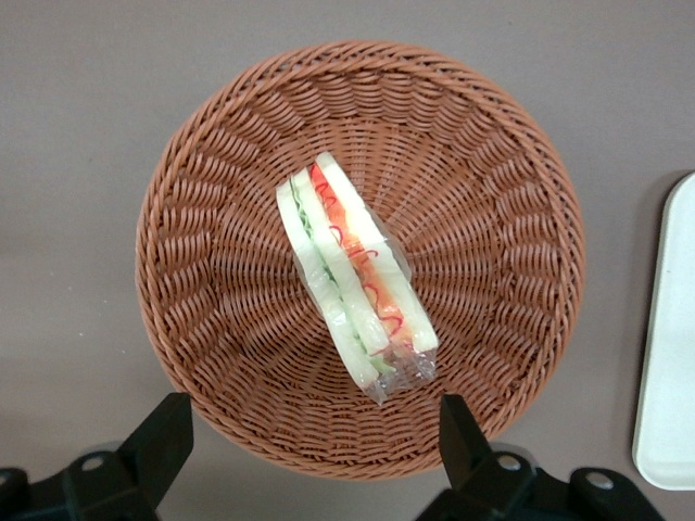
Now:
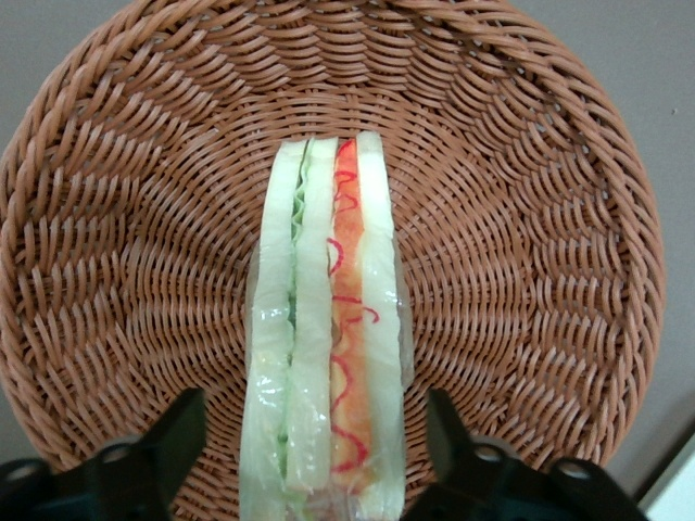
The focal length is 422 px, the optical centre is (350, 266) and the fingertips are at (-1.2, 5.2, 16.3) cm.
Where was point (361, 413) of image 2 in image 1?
[390, 303]
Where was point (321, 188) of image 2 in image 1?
[312, 201]
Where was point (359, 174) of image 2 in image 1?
[328, 181]
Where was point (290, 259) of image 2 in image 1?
[314, 249]
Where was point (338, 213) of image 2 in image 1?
[327, 210]
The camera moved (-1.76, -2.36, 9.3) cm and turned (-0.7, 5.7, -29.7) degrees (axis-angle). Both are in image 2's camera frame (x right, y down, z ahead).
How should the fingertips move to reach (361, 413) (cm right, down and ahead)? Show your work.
Match in image 1: (390, 303)
Lens distortion: small
Corrected for the turn = (390, 303) rotated by (0.7, -5.7, 29.7) degrees = (328, 302)
Parallax in y = 302 - 413 = -111 px
Pixels from centre = 302 - 266 = 36 px
Depth = (focal length * move down - pixels from centre * move ahead) / parallax = (422 * (-2.36) - 36 * 9.3) / (-111) = (-995.92 - 334.8) / (-111) = -1330.72 / (-111) = 12.0 cm
Right of the camera = (x - centre x) * depth / focal length = (361 - 350) * 12.0 / 422 = 0.3 cm
Down from the camera = (y - centre y) * depth / focal length = (413 - 266) * 12.0 / 422 = 4.2 cm
From the fingertips = (right, down, depth) - fingertips = (0.3, 4.2, 12.0) - (-1.2, 5.2, 16.3) = (1.5, -1.0, -4.3) cm
Between the fingers? maybe
